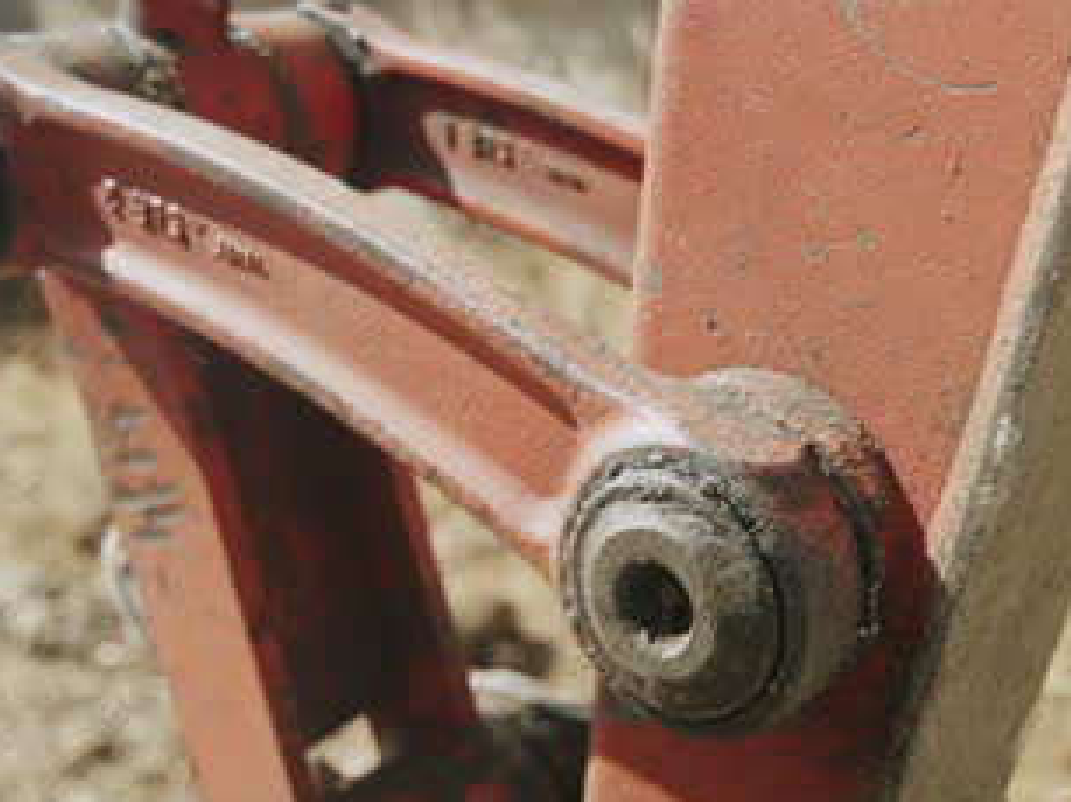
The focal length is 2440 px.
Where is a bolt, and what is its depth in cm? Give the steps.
Pixel: (673, 600)
Endpoints: (617, 478), (729, 716)
Span in the image = √((729 − 617)² + (716 − 478)²) = 263 px
Physical span ≈ 6.9 cm
Depth = focal length × physical span / span in the image = 2440 × 6.9 / 263 = 64.0 cm
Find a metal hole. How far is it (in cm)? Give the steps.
Pixel: (656, 607)
Endpoints: (631, 565), (680, 653)
Span in the image = √((680 − 631)² + (653 − 565)²) = 101 px
Physical span ≈ 2.7 cm
Depth = focal length × physical span / span in the image = 2440 × 2.7 / 101 = 65.2 cm
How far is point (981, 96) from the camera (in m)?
0.627
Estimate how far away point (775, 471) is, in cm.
63.2
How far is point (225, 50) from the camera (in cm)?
88.7
